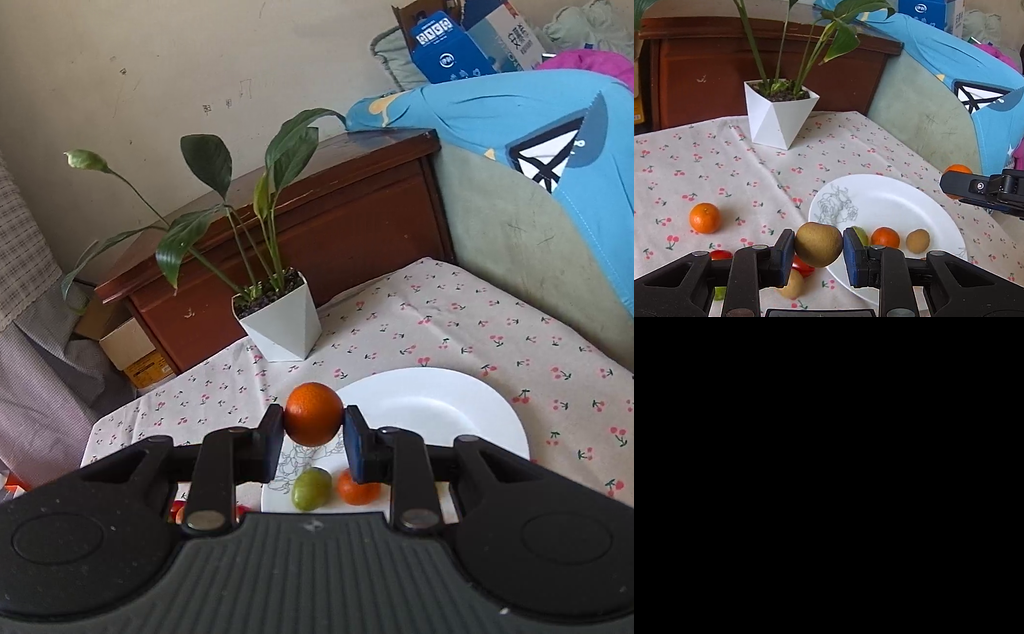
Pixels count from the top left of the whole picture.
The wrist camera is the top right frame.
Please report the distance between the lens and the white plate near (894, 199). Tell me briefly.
The distance from the camera to the white plate near (894, 199) is 37.3 cm.
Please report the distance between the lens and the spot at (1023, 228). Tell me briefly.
The distance from the camera to the spot at (1023, 228) is 104.7 cm.
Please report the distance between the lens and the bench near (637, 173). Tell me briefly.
The distance from the camera to the bench near (637, 173) is 28.2 cm.
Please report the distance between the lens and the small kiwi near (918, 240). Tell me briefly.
The distance from the camera to the small kiwi near (918, 240) is 29.2 cm.
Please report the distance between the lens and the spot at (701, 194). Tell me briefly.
The distance from the camera to the spot at (701, 194) is 29.3 cm.
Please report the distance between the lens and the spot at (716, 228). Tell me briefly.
The distance from the camera to the spot at (716, 228) is 25.2 cm.
